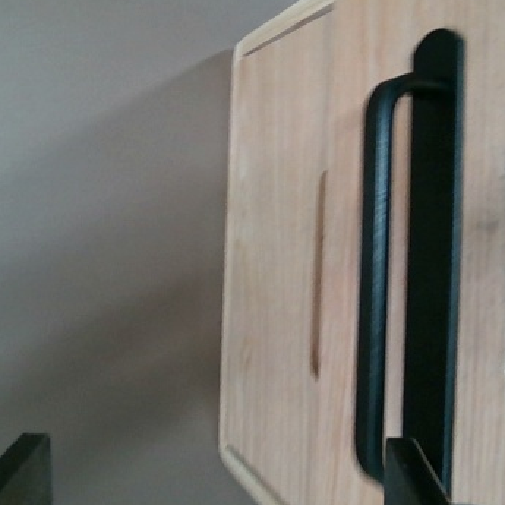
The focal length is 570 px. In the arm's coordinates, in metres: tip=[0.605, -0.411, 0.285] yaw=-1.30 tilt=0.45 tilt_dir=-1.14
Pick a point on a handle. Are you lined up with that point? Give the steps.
Handle: at (414, 255)
Going straight down, the gripper lands at: (73, 274)
Gap right in the image ≈ 0.101 m
Gap up in the image ≈ 0.036 m
Image right, in the arm's axes = (cos(yaw), sin(yaw)) = (cos(-1.30), sin(-1.30)) = (0.267, -0.964)
Image up, in the arm's axes = (-sin(yaw), cos(yaw)) = (0.964, 0.267)
Move = gap right × image right + gap up × image up = 0.101 × (0.267, -0.964) + 0.036 × (0.964, 0.267) = (0.062, -0.088) m
Goal = tip + move = (0.605, -0.411) + (0.062, -0.088) = (0.667, -0.499) m
Length of the move = √(0.062² + (-0.088)²) = 0.108 m
Lined up (within 0.02 m)? 0.108 ≥ 0.02, so no
